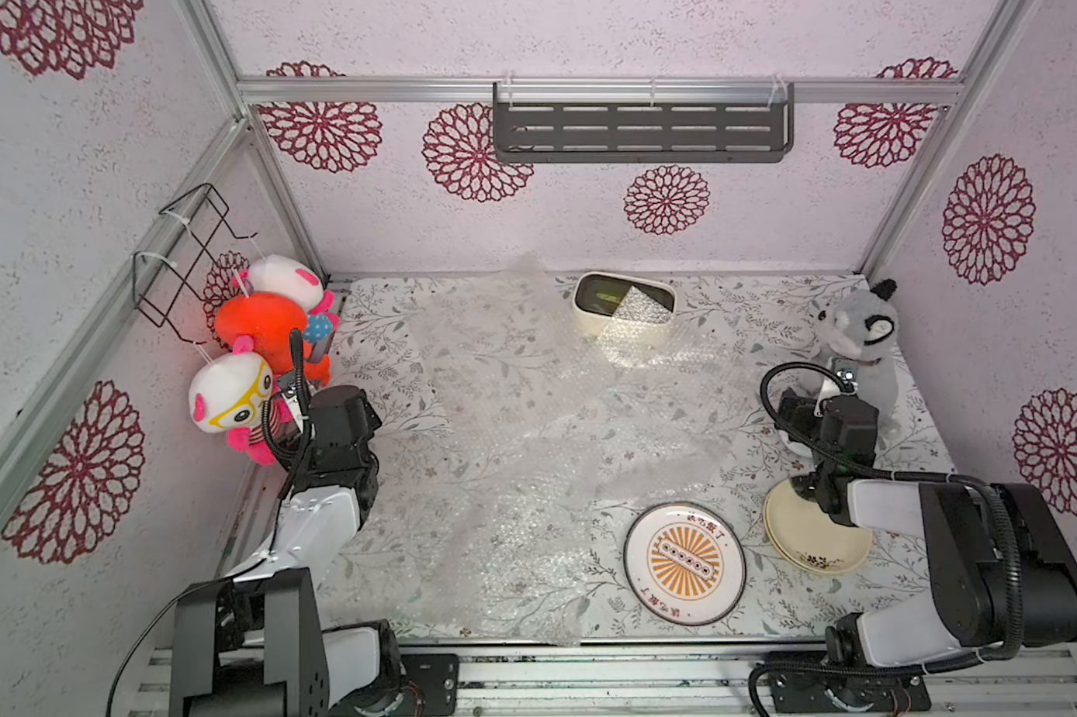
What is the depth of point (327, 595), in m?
0.828
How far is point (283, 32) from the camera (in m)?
0.893
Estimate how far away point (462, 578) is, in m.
0.826
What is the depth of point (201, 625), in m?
0.426
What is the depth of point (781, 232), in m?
1.207
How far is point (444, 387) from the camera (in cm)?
105.9
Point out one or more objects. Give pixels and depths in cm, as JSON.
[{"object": "white pink plush top", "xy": [276, 274], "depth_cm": 95.9}, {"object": "grey raccoon plush toy", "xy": [857, 334], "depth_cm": 89.5}]
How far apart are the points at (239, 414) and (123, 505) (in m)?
0.167
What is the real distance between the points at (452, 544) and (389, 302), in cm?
54.1
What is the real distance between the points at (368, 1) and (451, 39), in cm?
12.8
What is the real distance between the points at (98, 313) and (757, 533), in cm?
93.3
